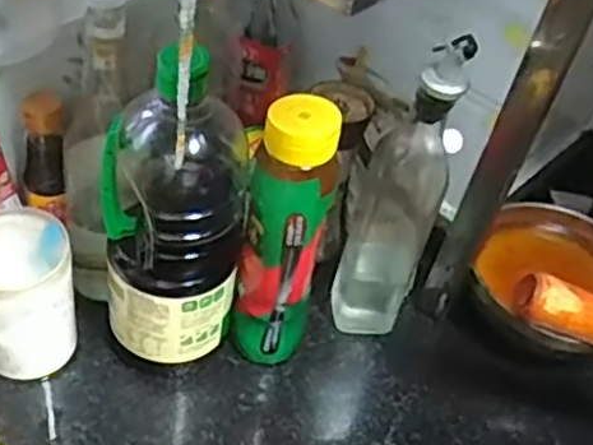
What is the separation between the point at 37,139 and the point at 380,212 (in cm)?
30.8

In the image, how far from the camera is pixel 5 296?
573 mm

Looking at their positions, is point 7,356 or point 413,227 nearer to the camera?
point 7,356

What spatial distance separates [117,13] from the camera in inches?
21.89

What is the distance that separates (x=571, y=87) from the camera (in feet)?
3.126

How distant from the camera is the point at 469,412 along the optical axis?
0.698 meters

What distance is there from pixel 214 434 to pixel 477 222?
0.955 feet

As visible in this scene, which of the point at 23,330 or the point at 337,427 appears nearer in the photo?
the point at 23,330

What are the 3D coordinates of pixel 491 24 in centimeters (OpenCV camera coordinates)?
(16.4, -16.7, 68.5)

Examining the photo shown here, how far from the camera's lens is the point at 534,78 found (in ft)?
1.970

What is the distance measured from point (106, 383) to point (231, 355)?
114mm

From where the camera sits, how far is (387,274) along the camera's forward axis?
73.8cm

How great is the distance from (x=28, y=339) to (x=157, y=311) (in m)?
0.111

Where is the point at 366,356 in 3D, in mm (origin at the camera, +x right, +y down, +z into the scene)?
(65, 124, 720)

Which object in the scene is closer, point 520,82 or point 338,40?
point 520,82

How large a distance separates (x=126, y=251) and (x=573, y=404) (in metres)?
0.422

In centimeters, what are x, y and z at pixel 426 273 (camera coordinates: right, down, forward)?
(12.6, 5.0, 76.5)

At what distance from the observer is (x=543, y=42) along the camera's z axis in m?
0.604

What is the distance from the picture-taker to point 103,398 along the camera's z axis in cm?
63.9

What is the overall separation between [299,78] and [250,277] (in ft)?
0.950

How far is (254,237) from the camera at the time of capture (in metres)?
0.610

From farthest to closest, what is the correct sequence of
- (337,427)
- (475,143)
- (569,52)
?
(475,143) > (337,427) > (569,52)

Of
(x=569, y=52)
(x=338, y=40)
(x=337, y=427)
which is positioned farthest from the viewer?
(x=338, y=40)
